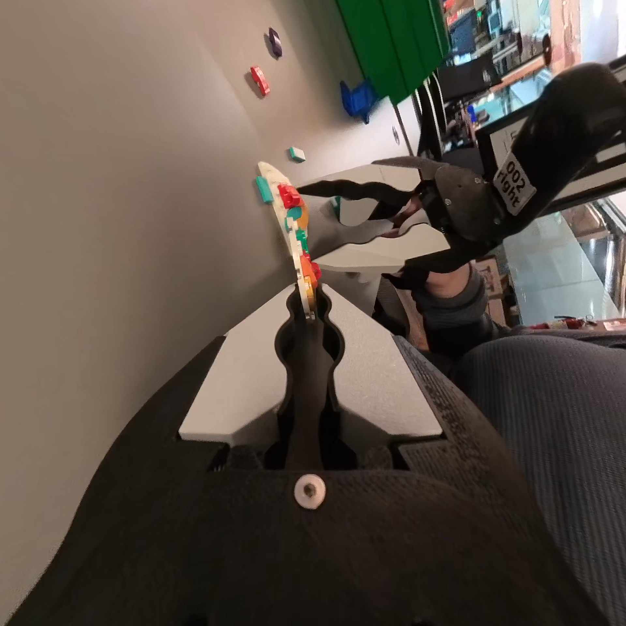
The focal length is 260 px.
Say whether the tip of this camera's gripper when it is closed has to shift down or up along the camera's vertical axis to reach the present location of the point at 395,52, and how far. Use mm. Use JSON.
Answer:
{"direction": "up", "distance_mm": 343}

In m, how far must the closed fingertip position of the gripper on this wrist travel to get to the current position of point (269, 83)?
0.173

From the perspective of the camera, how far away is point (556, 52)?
4.270 meters

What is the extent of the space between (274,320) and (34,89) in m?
0.114

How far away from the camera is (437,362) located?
0.322 meters

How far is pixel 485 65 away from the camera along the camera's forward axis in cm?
169.3

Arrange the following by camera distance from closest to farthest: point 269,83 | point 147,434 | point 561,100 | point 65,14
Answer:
point 147,434, point 65,14, point 561,100, point 269,83

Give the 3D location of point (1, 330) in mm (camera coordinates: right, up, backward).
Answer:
(-90, -5, -76)

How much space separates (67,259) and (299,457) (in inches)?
5.91

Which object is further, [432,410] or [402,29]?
[402,29]

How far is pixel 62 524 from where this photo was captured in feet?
0.259

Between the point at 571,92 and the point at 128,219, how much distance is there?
0.758 feet

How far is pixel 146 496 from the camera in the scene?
0.173 feet

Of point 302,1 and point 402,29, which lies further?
point 402,29

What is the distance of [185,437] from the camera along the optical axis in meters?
0.063

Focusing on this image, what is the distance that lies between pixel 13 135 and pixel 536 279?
5593 millimetres

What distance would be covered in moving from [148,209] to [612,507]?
307mm

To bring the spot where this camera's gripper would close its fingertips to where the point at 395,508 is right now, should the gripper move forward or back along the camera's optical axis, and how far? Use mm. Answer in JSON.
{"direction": "back", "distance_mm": 104}

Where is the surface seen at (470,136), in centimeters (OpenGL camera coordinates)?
(240.3, 268.6, -400.4)

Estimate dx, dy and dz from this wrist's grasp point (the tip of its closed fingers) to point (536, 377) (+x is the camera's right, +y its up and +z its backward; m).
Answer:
(0.198, -0.072, -0.080)

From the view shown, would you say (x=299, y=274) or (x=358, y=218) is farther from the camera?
(x=358, y=218)

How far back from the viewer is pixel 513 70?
4.316 metres

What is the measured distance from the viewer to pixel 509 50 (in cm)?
428.1

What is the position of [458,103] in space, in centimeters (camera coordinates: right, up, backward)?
(199.9, 288.7, -361.4)

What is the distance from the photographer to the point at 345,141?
304mm

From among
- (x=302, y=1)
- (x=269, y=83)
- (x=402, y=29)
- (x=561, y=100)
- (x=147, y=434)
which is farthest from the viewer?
(x=402, y=29)

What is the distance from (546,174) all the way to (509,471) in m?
0.196
